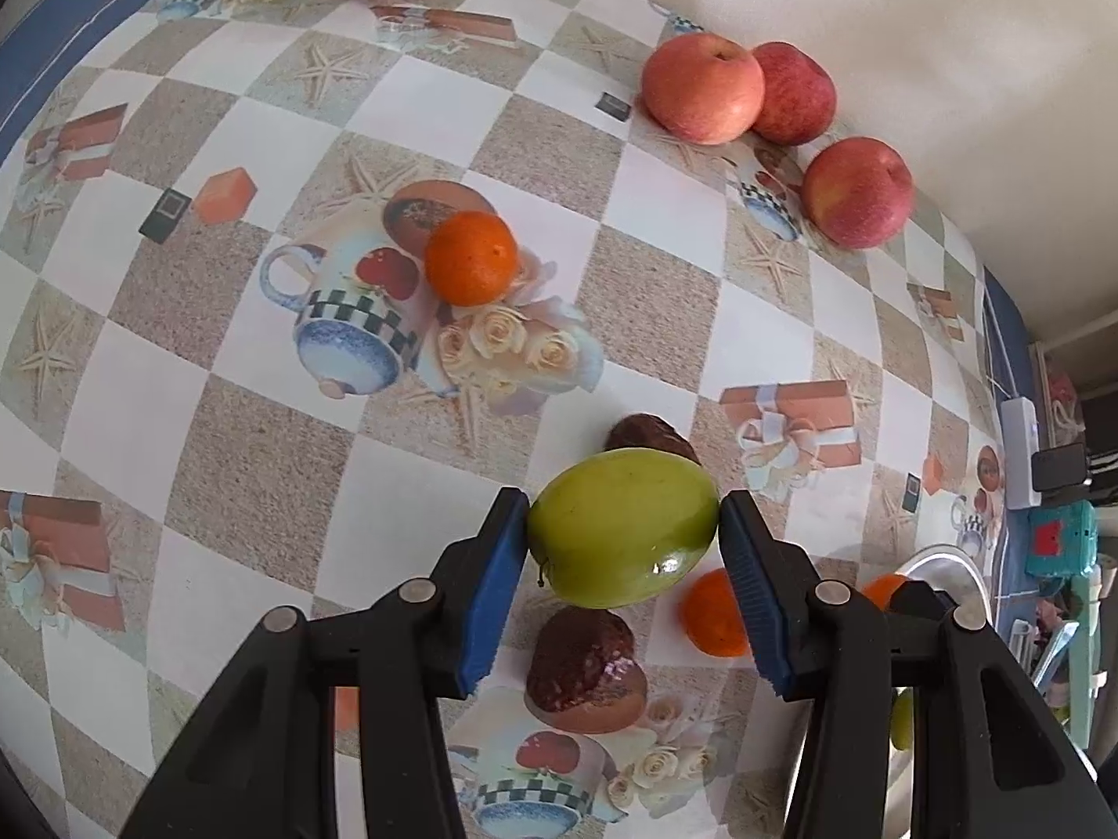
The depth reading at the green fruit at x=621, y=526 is 0.102 m.
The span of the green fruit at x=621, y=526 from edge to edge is 0.046 m.
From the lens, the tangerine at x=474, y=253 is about 0.160 m away.
